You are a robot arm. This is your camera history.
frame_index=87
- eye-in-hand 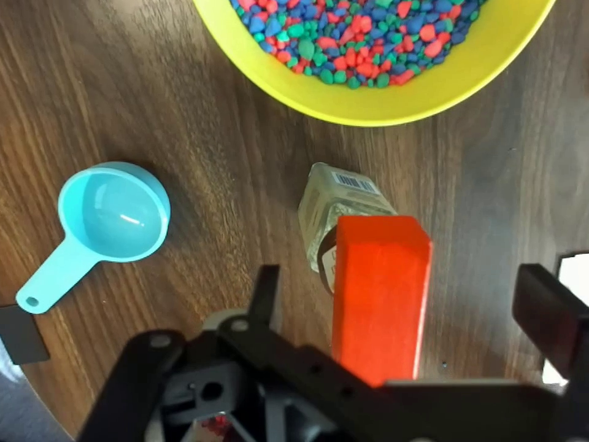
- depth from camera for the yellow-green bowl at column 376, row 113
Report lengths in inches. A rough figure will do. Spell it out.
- Nine inches
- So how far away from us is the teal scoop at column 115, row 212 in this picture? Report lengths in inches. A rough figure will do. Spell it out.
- Eleven inches
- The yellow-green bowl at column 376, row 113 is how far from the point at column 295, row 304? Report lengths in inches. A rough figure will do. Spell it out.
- Seven inches
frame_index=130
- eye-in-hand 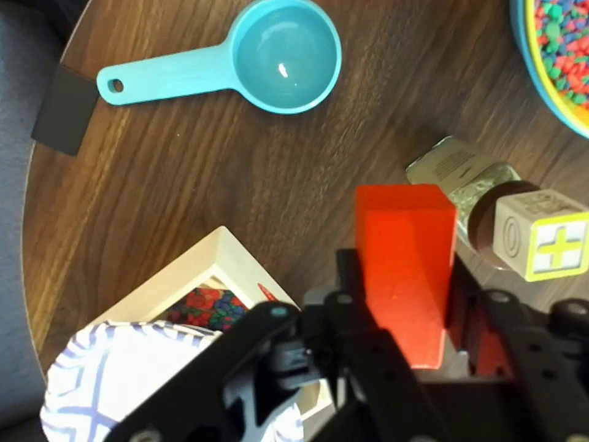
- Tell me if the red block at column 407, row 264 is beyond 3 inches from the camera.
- Yes
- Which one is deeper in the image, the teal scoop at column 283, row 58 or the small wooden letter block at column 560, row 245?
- The teal scoop
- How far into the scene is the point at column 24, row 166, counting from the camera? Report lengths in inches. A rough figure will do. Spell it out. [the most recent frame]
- Thirty-four inches
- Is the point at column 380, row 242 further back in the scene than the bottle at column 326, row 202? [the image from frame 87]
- No
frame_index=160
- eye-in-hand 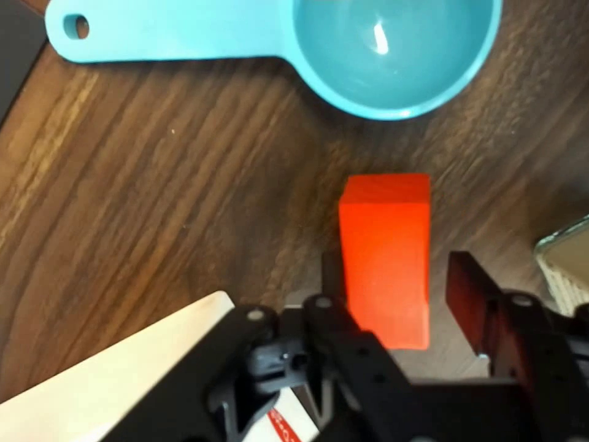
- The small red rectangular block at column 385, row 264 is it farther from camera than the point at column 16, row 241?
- No
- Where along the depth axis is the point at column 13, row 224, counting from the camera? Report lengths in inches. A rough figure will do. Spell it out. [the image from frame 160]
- Seven inches
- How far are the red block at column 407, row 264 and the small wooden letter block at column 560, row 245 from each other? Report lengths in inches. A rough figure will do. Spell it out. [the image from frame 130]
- Three inches
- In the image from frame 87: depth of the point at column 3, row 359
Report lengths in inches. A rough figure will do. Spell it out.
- Forty-one inches
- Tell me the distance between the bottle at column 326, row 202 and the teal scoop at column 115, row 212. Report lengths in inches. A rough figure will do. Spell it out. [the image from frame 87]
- Five inches
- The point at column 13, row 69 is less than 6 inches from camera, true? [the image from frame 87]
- No
